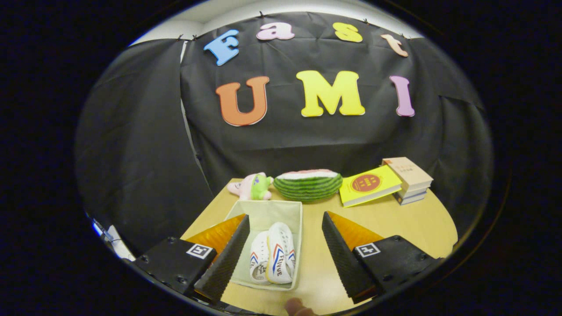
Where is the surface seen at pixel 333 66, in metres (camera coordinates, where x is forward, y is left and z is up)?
(0.579, -0.270, 0.588)

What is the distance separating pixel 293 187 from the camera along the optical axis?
532mm

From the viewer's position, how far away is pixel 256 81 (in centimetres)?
65.0

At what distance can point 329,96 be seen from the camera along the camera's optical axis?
64.8 centimetres

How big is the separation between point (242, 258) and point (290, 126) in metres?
0.699

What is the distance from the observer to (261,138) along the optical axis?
2.493ft

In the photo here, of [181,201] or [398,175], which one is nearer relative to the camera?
[398,175]

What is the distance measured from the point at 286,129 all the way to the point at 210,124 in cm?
46.0

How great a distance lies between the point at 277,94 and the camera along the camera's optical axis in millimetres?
668

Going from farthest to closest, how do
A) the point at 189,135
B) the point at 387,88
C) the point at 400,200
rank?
the point at 189,135, the point at 387,88, the point at 400,200

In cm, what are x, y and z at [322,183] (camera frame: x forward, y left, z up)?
(52.0, -14.4, -10.3)

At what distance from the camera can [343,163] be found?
770 millimetres

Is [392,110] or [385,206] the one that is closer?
[385,206]

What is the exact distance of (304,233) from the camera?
41.1cm

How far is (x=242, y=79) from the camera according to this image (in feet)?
2.127

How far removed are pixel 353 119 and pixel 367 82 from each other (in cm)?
28.8

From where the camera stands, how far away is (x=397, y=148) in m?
0.699

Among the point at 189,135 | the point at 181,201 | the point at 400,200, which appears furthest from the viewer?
the point at 189,135

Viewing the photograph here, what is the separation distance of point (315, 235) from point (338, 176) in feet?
1.010

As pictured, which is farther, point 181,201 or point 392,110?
point 181,201

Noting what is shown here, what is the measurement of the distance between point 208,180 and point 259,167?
45.4cm

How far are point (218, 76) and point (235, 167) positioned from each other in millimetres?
684

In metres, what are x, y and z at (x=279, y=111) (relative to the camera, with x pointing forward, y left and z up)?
(0.700, 0.031, 0.290)
